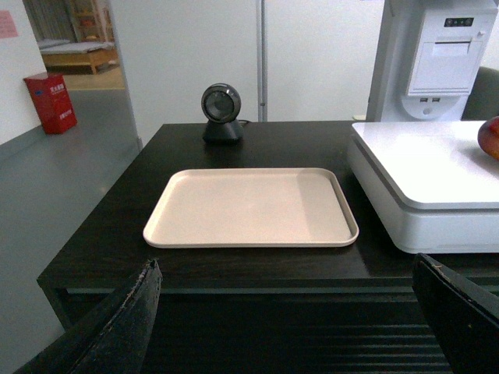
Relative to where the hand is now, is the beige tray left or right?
The beige tray? left.
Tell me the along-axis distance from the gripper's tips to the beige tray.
359mm along the approach axis.
